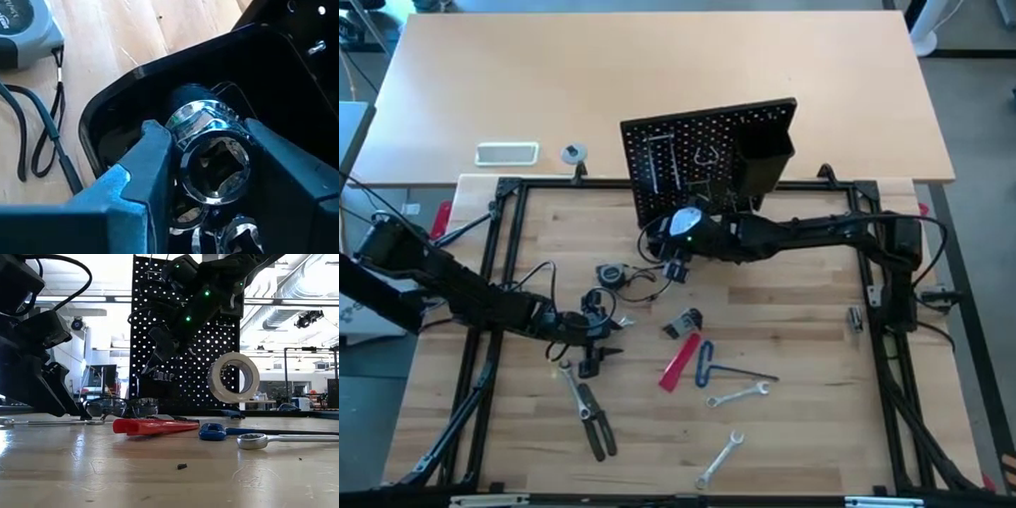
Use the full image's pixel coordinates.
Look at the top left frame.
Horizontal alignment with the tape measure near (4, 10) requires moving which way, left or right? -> Left.
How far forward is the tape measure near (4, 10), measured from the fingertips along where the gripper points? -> Roughly 10.9 centimeters.
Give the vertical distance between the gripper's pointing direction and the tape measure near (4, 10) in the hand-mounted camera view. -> Up: 2.4 centimeters.
